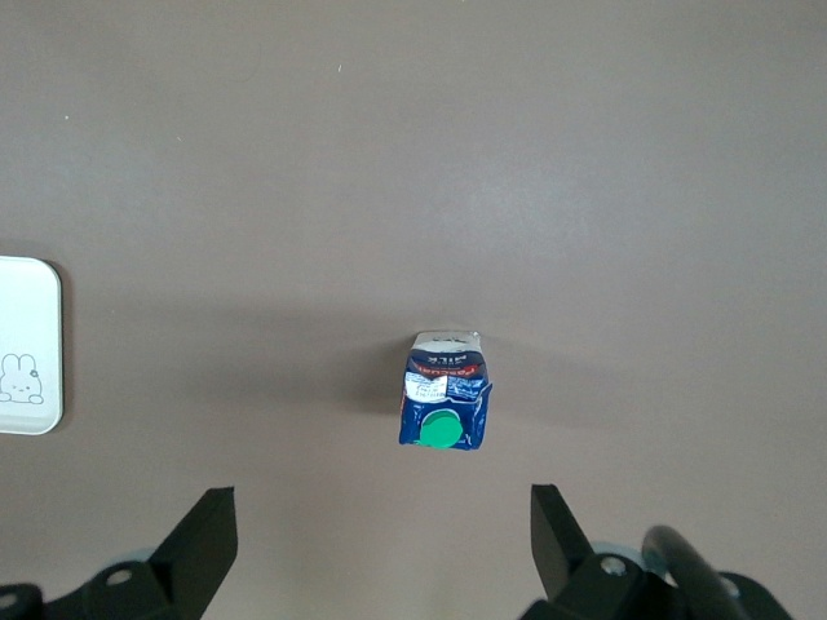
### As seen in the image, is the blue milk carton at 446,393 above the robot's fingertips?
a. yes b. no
a

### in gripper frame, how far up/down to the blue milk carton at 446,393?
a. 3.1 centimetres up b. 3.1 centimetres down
b

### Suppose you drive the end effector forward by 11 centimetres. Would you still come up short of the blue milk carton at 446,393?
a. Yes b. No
a

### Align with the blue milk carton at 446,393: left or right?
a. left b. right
b

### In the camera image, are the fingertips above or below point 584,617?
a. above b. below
a

